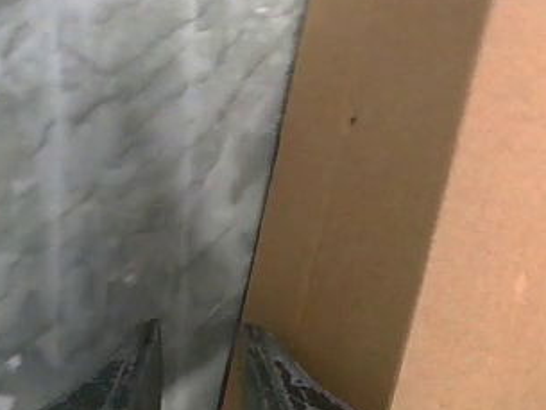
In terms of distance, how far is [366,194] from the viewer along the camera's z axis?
0.442ft

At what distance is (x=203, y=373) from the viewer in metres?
0.16

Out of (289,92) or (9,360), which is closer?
(9,360)

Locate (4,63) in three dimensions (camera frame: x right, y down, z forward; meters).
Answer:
(-0.048, -0.025, 0.123)

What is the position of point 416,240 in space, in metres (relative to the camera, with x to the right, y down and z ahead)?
(0.024, 0.006, 0.123)

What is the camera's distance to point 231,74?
15.1 cm

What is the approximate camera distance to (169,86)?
14.3cm

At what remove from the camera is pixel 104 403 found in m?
0.10

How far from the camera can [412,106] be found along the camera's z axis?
0.422ft

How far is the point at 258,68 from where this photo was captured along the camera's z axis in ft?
0.51

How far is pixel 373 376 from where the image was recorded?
0.416 ft

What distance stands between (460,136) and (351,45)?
35 millimetres

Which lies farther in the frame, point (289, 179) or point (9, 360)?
point (289, 179)

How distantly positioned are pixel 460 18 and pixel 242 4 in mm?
47

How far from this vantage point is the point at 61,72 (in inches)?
5.10

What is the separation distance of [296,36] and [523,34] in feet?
0.17

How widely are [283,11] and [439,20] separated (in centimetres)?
4.1

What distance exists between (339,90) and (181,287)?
0.174ft

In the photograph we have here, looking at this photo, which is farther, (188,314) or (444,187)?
(188,314)

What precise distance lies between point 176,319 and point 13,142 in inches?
2.06

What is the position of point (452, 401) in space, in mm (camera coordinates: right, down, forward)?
(33, 37, 132)
